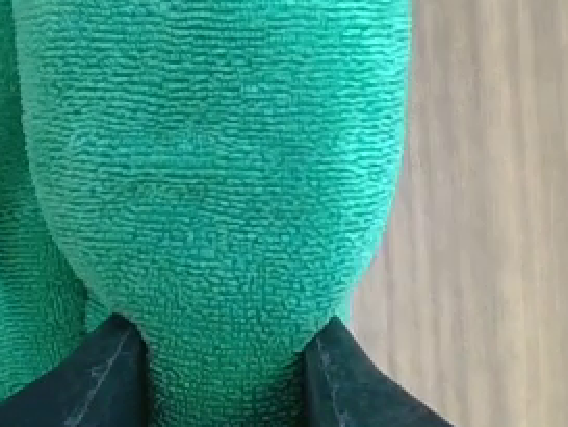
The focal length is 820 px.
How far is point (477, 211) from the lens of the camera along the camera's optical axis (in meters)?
0.20

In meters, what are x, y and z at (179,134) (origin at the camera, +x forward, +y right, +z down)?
(0.115, -0.015, -0.011)

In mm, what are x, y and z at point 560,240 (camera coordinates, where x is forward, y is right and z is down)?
(216, 73, 7)

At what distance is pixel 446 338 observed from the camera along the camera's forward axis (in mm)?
206

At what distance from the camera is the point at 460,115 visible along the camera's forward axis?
196 millimetres

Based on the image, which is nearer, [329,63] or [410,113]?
[329,63]

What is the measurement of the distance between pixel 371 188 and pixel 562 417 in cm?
13.7

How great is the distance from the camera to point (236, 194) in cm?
11.7

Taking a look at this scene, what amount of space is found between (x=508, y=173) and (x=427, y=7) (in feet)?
0.15

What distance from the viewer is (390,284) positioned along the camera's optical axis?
19.6cm

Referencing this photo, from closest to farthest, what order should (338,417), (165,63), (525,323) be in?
(338,417), (165,63), (525,323)

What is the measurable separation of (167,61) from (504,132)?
11.3 centimetres

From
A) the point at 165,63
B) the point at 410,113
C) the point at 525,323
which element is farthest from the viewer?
the point at 525,323

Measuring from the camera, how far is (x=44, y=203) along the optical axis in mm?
126

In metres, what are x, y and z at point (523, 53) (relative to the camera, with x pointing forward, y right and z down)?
(0.200, 0.058, -0.039)

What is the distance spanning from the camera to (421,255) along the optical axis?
19.8 centimetres

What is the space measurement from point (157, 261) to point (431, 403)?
114mm

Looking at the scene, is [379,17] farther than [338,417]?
Yes

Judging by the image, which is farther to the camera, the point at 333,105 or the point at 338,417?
the point at 333,105

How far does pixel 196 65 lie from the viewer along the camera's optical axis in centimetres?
11.3

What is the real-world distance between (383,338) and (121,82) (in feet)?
0.35

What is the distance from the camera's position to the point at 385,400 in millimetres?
95

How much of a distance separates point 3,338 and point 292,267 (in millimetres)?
67
